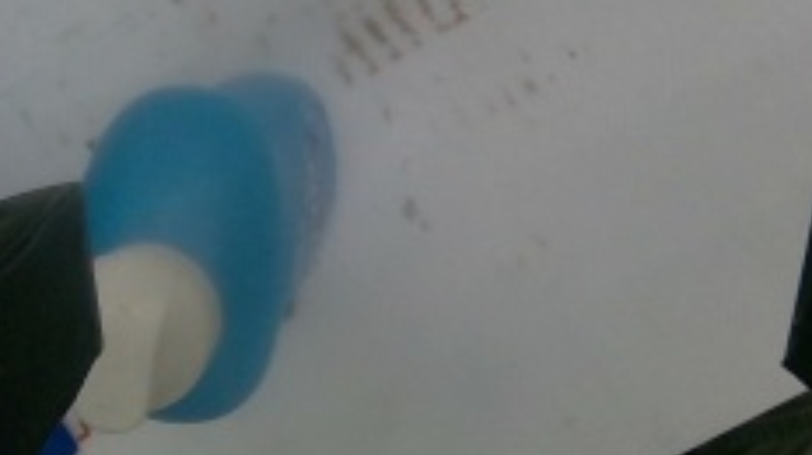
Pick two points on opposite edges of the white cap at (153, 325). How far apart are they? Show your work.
True span ~ 3.5 cm
Endpoints: (140, 421), (165, 248)
Apparent span = sqrt((165 - 140)**2 + (421 - 248)**2) = 175 px
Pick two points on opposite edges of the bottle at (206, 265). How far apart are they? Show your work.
True span ~ 7.8 cm
Endpoints: (202, 418), (212, 89)
Apparent span = sqrt((212 - 202)**2 + (418 - 89)**2) = 329 px
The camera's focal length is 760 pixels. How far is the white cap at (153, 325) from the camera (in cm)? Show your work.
Depth = focal length * true span / apparent span = 760 * 3.5 / 175 = 15.2 cm
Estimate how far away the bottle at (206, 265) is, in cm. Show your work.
Depth = focal length * true span / apparent span = 760 * 7.8 / 329 = 18.0 cm
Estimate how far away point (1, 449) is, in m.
0.075
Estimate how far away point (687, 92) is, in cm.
32.9
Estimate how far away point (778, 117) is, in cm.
32.9
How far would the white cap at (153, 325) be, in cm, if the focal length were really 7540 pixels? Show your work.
Depth = focal length * true span / apparent span = 7540 * 3.5 / 175 = 150.8 cm
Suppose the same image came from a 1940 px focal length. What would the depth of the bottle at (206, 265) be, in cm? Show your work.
Depth = focal length * true span / apparent span = 1940 * 7.8 / 329 = 46.0 cm
